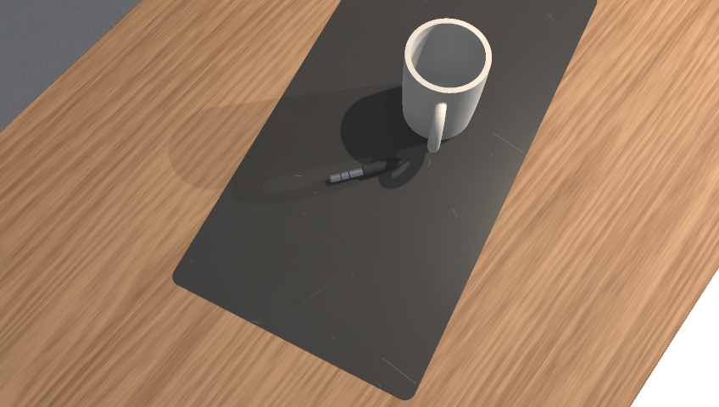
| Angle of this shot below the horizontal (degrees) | 69 deg |
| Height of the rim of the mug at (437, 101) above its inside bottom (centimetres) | 9 centimeters |
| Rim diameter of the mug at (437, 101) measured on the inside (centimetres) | 6 centimeters |
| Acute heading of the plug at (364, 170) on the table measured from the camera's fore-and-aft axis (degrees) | 75 deg |
